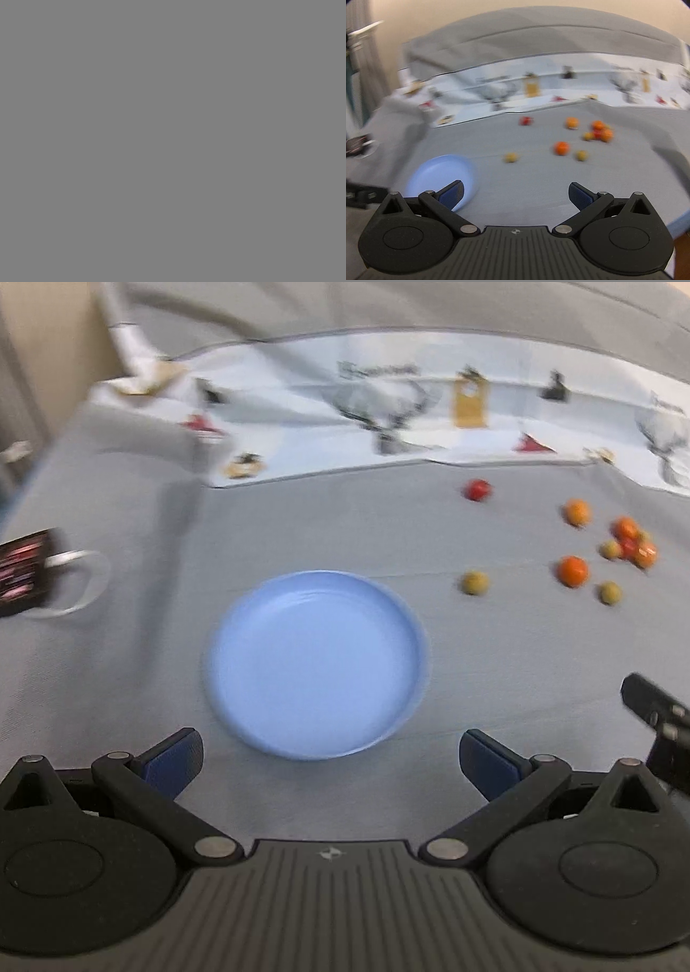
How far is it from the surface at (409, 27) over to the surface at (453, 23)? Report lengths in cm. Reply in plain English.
Straight line: 29.9 cm.
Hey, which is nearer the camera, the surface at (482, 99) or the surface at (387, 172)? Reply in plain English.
The surface at (387, 172) sits closer.
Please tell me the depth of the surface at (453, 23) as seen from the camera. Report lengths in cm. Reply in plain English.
Roughly 62.3 cm from the viewpoint.
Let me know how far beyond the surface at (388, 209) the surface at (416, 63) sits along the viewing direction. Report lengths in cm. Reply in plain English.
Looks like 51.8 cm.
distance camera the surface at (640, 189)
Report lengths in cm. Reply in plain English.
Roughly 30.5 cm from the viewpoint.
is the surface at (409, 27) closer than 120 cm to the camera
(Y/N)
Y
